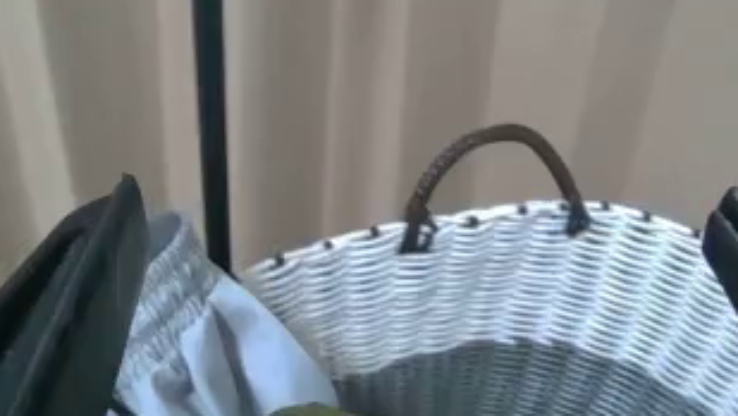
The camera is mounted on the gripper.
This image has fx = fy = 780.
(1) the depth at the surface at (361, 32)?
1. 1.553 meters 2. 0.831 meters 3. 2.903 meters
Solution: 2. 0.831 meters
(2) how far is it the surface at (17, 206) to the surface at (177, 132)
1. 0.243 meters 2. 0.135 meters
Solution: 1. 0.243 meters
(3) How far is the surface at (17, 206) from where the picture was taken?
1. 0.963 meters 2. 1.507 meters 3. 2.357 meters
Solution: 1. 0.963 meters
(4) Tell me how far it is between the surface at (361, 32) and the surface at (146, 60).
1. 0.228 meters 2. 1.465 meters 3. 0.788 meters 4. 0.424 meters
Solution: 1. 0.228 meters
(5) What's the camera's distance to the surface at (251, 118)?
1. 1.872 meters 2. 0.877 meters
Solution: 2. 0.877 meters
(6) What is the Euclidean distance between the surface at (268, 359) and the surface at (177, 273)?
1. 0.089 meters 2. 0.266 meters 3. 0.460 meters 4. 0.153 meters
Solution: 1. 0.089 meters
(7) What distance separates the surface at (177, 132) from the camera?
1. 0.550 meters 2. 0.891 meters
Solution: 2. 0.891 meters
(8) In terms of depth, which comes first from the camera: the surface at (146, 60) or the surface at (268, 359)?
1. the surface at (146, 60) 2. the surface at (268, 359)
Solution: 2. the surface at (268, 359)
